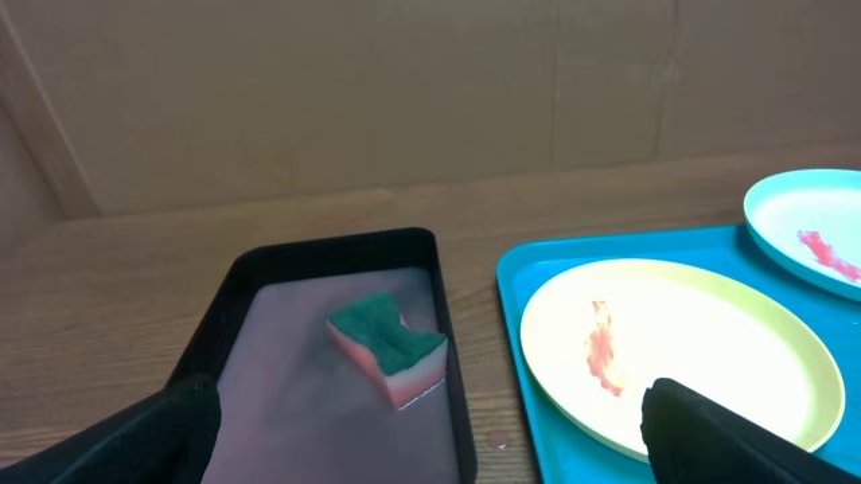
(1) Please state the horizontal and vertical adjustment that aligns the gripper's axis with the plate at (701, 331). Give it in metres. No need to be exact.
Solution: The in-plane displacement from the gripper axis to the plate at (701, 331) amounts to 0.20 metres to the right and 0.12 metres down.
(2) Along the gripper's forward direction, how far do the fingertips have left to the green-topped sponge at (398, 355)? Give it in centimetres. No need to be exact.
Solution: 16 centimetres in the pointing direction.
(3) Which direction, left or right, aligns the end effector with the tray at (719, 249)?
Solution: Easy: right.
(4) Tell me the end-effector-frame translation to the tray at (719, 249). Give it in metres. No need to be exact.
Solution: The fingertips will meet the tray at (719, 249) after a gripper-frame move of 0.27 metres to the right, 0.11 metres down and 0.29 metres forward.
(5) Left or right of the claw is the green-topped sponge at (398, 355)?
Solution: From what I can see, left.
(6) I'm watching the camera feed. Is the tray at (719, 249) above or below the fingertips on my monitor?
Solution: In the photo, the tray at (719, 249) is above the fingertips.
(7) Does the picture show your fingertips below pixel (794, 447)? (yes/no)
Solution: No.
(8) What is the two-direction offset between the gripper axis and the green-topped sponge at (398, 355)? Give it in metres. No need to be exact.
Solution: You'd move 0.02 metres to the left and 0.12 metres down.
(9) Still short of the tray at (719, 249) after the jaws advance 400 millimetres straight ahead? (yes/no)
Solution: No
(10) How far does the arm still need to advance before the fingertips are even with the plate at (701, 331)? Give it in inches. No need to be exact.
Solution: 7 inches more.
